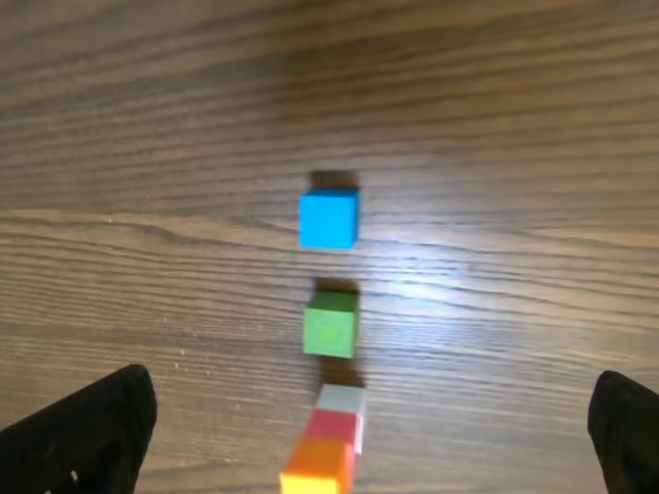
**What distance separates the red cube at (330, 426) from the camera? In cm, please. Format: JSON**
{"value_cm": 23.0}

**What distance separates the pale cube at (341, 400) from the camera? In cm, please. Format: JSON**
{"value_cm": 25.5}

**What distance separates the orange cube at (316, 465) from the camera? In cm, please. Format: JSON**
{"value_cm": 20.4}

**What distance separates pixel (143, 345) from the camera? In cm, please. Format: JSON**
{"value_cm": 28.7}

**What distance separates pixel (29, 431) from the camera? In cm, please. Format: JSON**
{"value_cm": 7.4}

